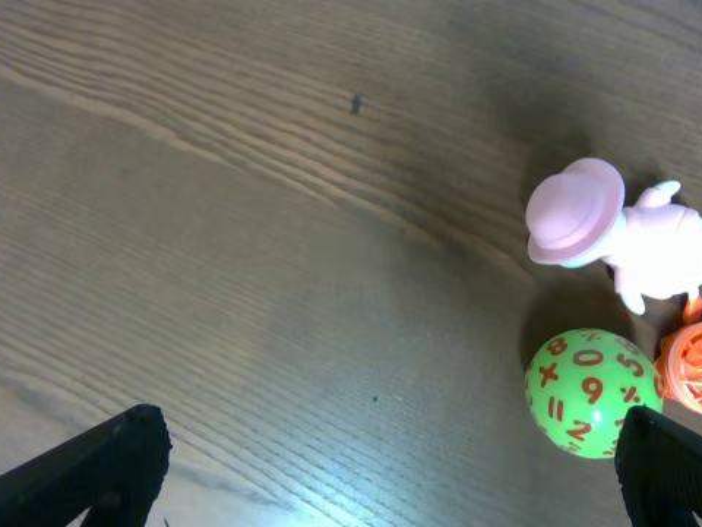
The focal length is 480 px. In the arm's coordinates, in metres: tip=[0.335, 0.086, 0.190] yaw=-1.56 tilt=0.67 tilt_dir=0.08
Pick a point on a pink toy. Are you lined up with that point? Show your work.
Pink toy: pixel (654, 240)
Going straight down, the gripper lands at: (397, 389)
Gap right in the image ≈ 0.141 m
Gap up in the image ≈ 0.082 m
Image right, in the arm's axes = (cos(yaw), sin(yaw)) = (cos(-1.56), sin(-1.56)) = (0.011, -1.000)
Image up, in the arm's axes = (-sin(yaw), cos(yaw)) = (1.000, 0.011)
Move = gap right × image right + gap up × image up = 0.141 × (0.011, -1.000) + 0.082 × (1.000, 0.011) = (0.084, -0.140) m
New position = tip + move = (0.335, 0.086) + (0.084, -0.140) = (0.419, -0.054) m
Length of the move = √(0.084² + (-0.140)²) = 0.163 m
Lined up (within 0.02 m)? 0.163 ≥ 0.02, so no
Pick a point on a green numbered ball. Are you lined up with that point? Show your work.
Green numbered ball: pixel (590, 372)
Going straight down, the gripper lands at: (397, 389)
Gap right in the image ≈ 0.093 m
Gap up in the image ≈ 0.012 m
Image right, in the arm's axes = (cos(yaw), sin(yaw)) = (cos(-1.56), sin(-1.56)) = (0.011, -1.000)
Image up, in the arm's axes = (-sin(yaw), cos(yaw)) = (1.000, 0.011)
Move = gap right × image right + gap up × image up = 0.093 × (0.011, -1.000) + 0.012 × (1.000, 0.011) = (0.013, -0.093) m
New position = tip + move = (0.335, 0.086) + (0.013, -0.093) = (0.348, -0.007) m
Length of the move = √(0.013² + (-0.093)²) = 0.094 m
Lined up (within 0.02 m)? 0.094 ≥ 0.02, so no
